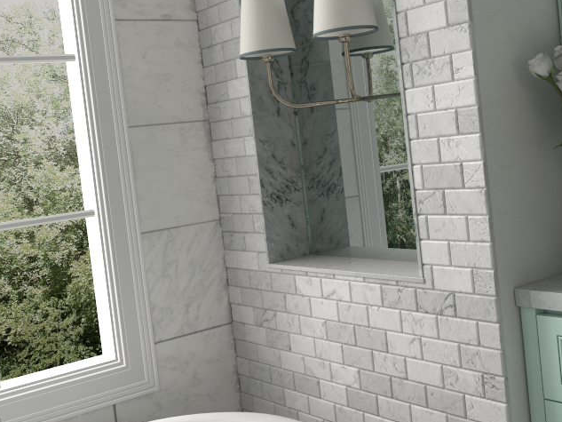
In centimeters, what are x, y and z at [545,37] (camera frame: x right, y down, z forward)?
(69, -45, 207)

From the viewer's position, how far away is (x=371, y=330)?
2.32 m

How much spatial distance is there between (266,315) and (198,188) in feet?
1.70

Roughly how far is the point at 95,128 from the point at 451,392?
139 centimetres

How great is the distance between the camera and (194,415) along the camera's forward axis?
8.05 ft

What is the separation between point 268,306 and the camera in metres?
2.72

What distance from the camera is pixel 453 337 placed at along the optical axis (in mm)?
2072

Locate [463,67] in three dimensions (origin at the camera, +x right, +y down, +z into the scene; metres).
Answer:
(0.44, -0.35, 1.92)

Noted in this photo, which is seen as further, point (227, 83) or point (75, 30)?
point (227, 83)

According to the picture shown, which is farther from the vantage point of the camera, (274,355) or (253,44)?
(274,355)

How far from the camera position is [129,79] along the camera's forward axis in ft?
8.75

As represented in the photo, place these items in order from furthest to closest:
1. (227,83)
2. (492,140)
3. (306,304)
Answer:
(227,83) > (306,304) > (492,140)

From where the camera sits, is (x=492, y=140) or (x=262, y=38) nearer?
(x=492, y=140)

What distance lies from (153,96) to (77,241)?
5.47m

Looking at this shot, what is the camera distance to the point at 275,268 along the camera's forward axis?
8.72 ft

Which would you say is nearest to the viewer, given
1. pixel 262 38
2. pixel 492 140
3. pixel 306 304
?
pixel 492 140

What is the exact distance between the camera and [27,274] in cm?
760

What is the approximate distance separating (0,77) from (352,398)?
239 inches

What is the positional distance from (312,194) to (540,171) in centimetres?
89

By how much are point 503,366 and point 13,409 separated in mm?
1473

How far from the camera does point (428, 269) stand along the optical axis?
6.91ft

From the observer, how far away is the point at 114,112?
2.63 metres

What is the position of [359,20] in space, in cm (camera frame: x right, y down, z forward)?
(21, -51, 210)
